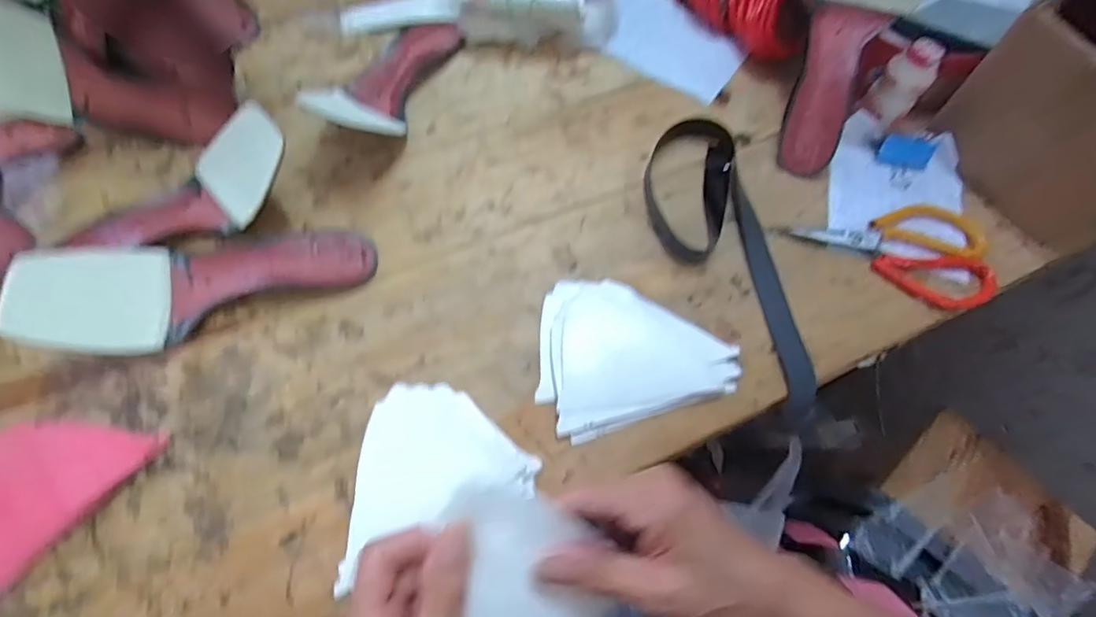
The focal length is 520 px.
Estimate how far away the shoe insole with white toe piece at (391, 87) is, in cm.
54.7
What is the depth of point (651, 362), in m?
0.424
